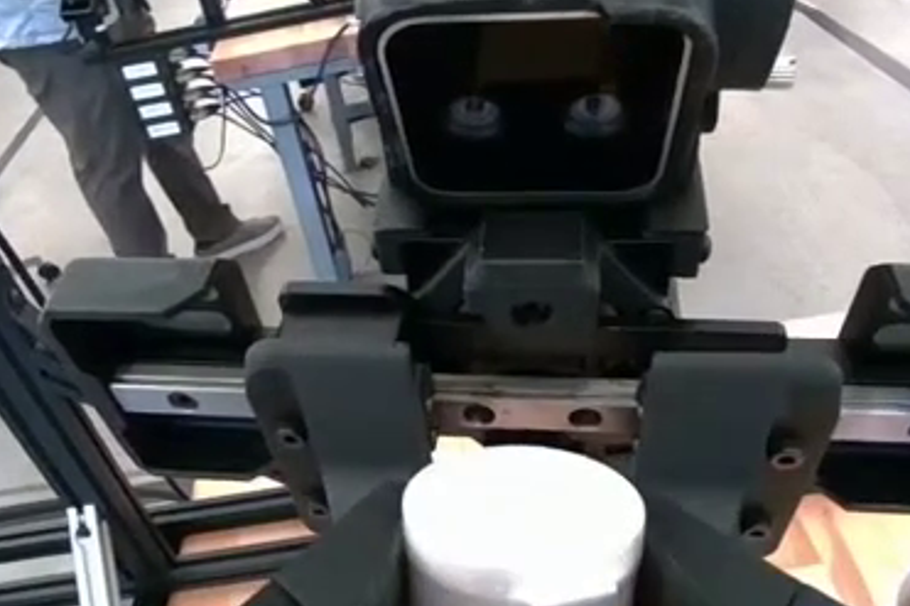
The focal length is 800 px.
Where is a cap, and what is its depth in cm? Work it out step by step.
Pixel: (521, 548)
Endpoints: (413, 590), (634, 590)
Size in pixels = 634 − 413 = 221 px
True size ≈ 2.3 cm
Depth = focal length × true size ÷ size in pixels = 800 × 2.3 ÷ 221 = 8.3 cm
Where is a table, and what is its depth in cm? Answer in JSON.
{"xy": [275, 50], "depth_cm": 157.0}
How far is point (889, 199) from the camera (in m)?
2.304
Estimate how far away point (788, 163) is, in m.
2.544
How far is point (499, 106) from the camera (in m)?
0.122
